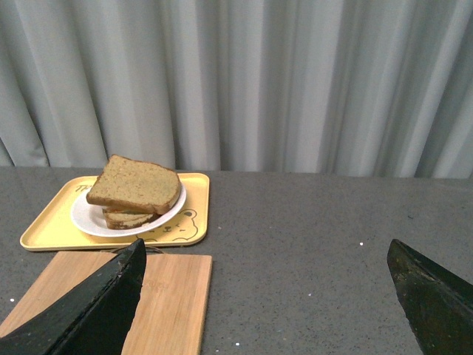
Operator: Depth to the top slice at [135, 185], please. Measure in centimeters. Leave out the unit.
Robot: 51
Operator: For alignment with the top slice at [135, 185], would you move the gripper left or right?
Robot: left
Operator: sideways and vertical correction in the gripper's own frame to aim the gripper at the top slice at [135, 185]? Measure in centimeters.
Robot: 18 to the left; 19 down
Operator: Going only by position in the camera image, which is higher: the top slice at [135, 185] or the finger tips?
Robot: the top slice at [135, 185]
